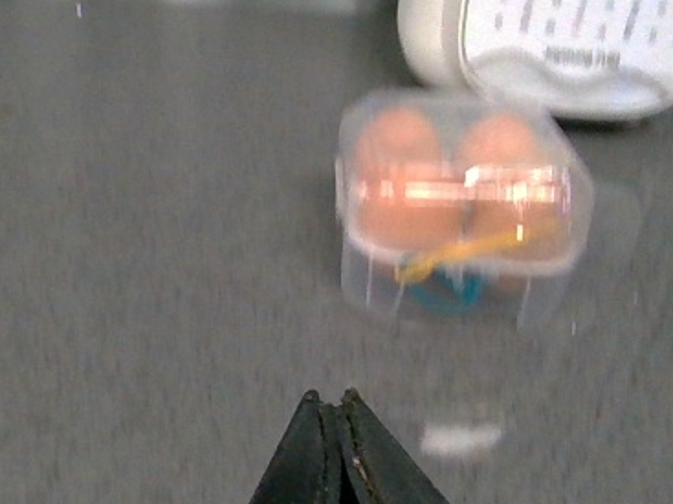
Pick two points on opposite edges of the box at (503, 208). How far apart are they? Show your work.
Real span ≈ 10.4 cm
Edge pixels: (337, 197), (593, 215)
Span in the image = √((593 − 337)² + (215 − 197)²) = 257 px
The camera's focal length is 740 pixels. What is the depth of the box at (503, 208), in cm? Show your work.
Distance from the camera = focal length × real span ÷ span in the image = 740 × 10.4 ÷ 257 = 29.9 cm
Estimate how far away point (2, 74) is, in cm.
53.2
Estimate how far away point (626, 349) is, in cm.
29.8
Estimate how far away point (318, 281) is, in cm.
32.8
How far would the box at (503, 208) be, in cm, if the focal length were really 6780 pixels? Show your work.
Distance from the camera = focal length × real span ÷ span in the image = 6780 × 10.4 ÷ 257 = 274.4 cm
